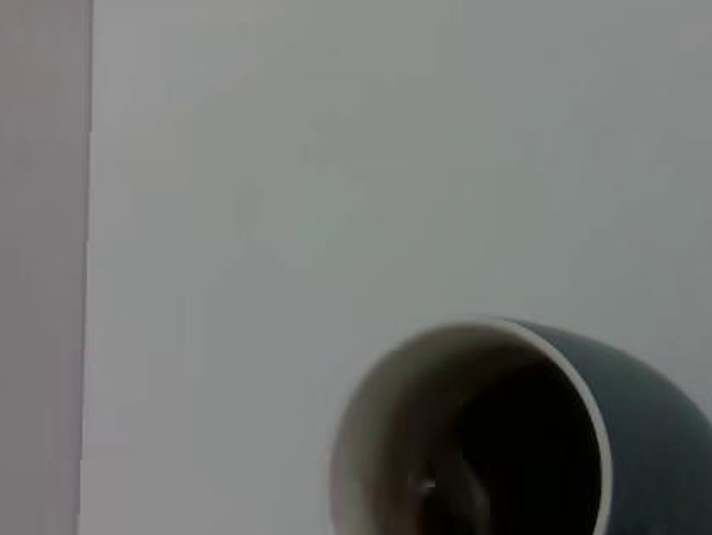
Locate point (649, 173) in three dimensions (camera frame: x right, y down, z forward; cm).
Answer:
(9.4, -3.0, 34.1)

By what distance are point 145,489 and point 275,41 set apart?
20.4 centimetres

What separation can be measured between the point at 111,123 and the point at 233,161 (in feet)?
0.313

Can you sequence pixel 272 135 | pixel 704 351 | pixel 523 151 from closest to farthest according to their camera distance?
pixel 704 351
pixel 523 151
pixel 272 135

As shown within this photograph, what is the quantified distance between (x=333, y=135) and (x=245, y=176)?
0.049 metres

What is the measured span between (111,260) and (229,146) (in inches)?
3.29

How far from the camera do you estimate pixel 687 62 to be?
34.3cm

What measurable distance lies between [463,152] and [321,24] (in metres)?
0.104

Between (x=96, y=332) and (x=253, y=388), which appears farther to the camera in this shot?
(x=96, y=332)

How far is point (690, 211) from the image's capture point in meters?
0.329

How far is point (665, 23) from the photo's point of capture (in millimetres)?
351

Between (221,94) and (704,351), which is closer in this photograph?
(704,351)

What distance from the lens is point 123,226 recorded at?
491mm

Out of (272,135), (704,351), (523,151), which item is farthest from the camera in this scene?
(272,135)

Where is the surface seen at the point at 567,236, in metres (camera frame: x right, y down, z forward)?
(0.070, -0.010, 0.352)

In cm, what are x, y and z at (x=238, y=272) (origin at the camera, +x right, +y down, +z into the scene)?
(-5.0, 0.2, 43.8)

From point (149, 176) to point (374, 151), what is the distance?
0.434 feet

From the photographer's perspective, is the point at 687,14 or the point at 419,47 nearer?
the point at 687,14

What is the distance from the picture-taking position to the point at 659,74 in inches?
13.68

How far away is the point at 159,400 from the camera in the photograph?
1.470 feet

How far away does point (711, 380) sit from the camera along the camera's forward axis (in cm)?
31.3

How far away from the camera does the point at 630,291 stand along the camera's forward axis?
334 mm

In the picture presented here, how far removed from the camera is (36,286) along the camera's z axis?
0.471m
